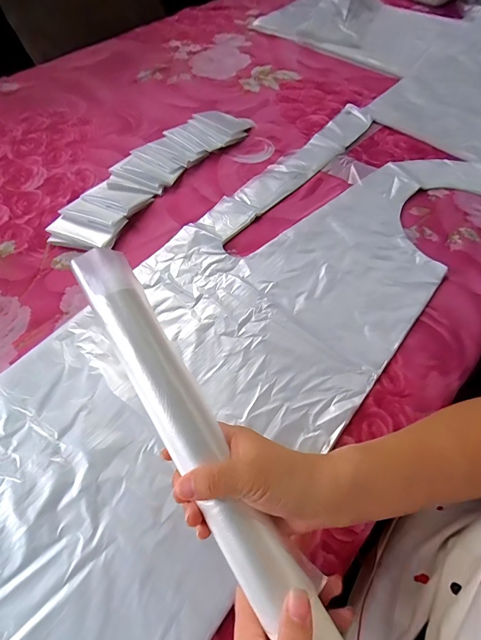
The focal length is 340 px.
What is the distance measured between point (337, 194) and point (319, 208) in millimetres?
45

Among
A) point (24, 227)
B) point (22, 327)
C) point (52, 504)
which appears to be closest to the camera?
point (52, 504)

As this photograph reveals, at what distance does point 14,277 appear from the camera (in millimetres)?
413

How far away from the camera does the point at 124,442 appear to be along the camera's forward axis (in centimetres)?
31.8

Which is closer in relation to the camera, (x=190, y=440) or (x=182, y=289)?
(x=190, y=440)

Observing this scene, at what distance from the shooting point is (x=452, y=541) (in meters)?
0.285

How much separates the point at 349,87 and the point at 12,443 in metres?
0.776

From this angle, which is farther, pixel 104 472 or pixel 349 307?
pixel 349 307

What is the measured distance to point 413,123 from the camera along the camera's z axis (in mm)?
586

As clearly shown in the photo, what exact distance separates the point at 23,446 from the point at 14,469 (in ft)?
0.065

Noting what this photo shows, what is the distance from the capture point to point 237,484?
0.218m

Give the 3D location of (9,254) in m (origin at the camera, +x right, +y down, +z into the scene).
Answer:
(-0.294, -0.083, 0.432)

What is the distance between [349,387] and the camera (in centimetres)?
35.6

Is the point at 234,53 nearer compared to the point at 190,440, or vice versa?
the point at 190,440

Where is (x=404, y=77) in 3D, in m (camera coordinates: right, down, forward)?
(0.320, -0.473, 0.658)

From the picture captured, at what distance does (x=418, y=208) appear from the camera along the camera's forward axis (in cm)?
49.4

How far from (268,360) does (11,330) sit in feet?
0.949

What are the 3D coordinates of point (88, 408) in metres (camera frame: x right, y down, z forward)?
(-0.150, 0.087, 0.334)

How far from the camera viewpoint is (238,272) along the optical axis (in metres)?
0.428

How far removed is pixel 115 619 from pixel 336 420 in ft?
0.795

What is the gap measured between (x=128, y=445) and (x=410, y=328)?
1.086 feet

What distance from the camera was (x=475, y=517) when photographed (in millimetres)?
288

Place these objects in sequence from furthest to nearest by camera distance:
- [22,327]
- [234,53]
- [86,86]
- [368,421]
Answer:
[234,53] > [86,86] > [22,327] > [368,421]
